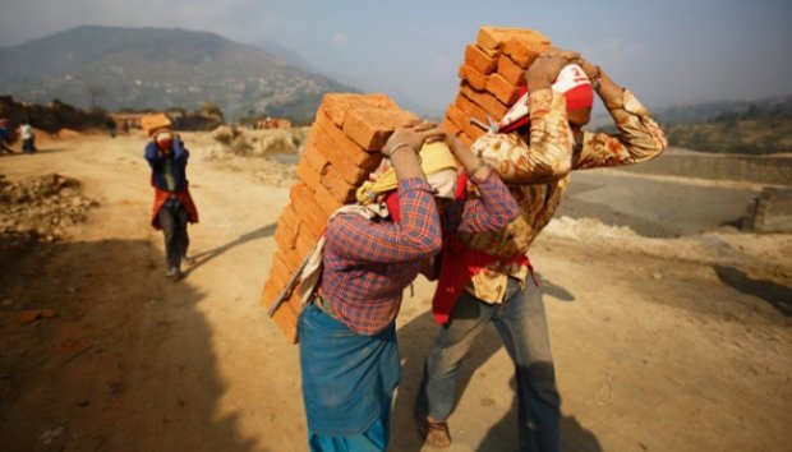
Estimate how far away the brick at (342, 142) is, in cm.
202.5
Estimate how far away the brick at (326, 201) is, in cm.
230.1
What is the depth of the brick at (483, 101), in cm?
221.7
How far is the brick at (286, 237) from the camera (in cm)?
286.6
